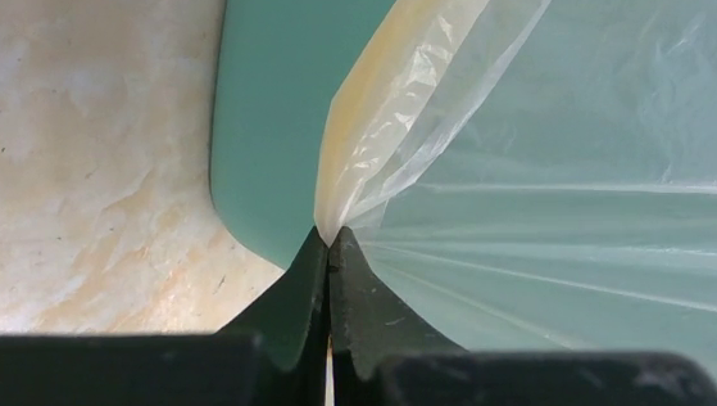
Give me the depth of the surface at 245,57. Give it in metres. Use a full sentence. From the lens, the surface at 245,57 is about 0.226 m away.
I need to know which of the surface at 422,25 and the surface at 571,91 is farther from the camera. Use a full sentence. Between the surface at 422,25 and the surface at 571,91, the object deeper in the scene is the surface at 571,91.
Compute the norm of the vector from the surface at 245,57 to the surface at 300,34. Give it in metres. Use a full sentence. The vector from the surface at 245,57 to the surface at 300,34 has a length of 0.028 m.
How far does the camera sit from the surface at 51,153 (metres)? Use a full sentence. The z-distance from the camera to the surface at 51,153 is 0.182 m.
